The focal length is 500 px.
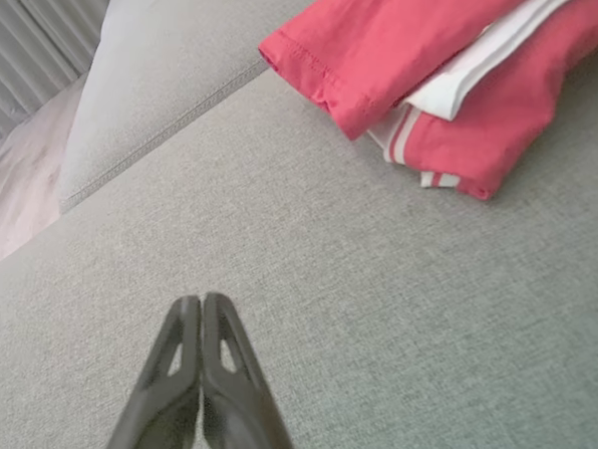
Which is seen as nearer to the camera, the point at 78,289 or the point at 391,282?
the point at 391,282

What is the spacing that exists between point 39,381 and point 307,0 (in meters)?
0.53

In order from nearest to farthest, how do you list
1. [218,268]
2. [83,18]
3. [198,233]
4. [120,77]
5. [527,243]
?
1. [527,243]
2. [218,268]
3. [198,233]
4. [120,77]
5. [83,18]

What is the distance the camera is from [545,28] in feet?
0.70

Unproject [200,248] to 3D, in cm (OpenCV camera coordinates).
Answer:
(-5.5, 1.3, 27.2)

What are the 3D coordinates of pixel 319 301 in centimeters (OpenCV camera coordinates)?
(0.8, 3.2, 21.1)

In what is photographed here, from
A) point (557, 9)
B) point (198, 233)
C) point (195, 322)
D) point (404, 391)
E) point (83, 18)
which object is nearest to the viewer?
point (195, 322)

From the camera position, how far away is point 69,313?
28.7 centimetres

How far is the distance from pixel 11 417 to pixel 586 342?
26.7 cm

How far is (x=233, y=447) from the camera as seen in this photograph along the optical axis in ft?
0.22

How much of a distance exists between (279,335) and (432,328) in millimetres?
59

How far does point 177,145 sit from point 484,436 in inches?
13.23

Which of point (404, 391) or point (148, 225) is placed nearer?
point (404, 391)

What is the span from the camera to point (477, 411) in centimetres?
16.1

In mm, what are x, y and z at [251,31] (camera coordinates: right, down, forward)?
(-61, -237, 633)

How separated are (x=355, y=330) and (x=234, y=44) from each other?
52.3 cm

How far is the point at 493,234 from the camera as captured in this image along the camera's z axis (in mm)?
201

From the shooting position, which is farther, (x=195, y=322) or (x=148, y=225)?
(x=148, y=225)

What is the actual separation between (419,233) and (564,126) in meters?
0.07

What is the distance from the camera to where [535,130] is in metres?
0.21

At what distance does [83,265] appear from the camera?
32.5 centimetres

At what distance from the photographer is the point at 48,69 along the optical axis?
3435mm

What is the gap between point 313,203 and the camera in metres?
0.26
